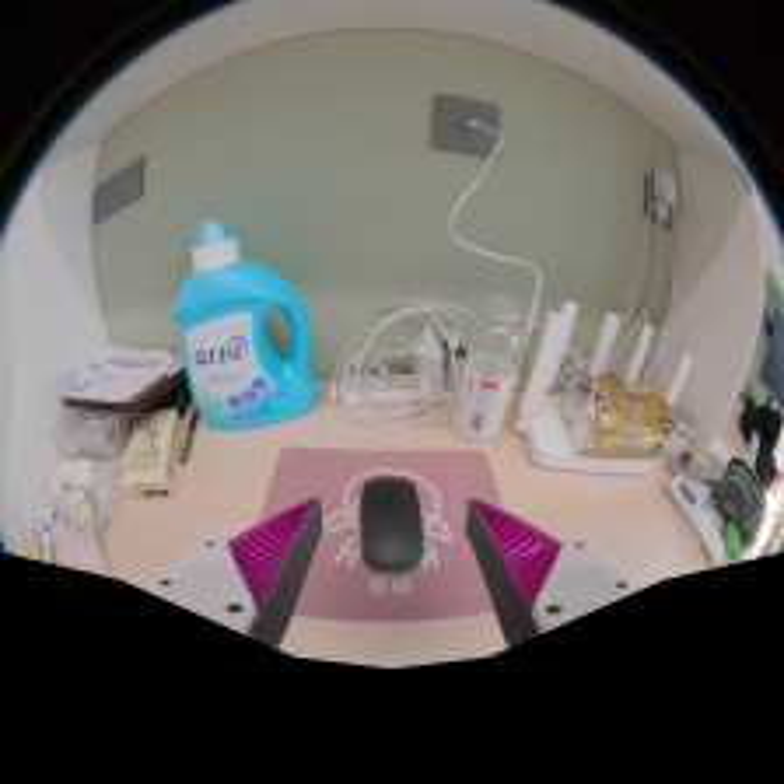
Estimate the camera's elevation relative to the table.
11.1 inches

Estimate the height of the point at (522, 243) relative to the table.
9.5 inches

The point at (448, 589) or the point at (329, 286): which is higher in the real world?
the point at (329, 286)

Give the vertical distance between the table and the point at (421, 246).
8.5 inches

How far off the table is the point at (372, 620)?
0.0 inches

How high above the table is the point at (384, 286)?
6.1 inches

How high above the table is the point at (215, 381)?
3.3 inches

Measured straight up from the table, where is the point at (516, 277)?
7.4 inches

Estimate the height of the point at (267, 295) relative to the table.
7.0 inches

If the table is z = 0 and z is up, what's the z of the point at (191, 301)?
7.4 inches

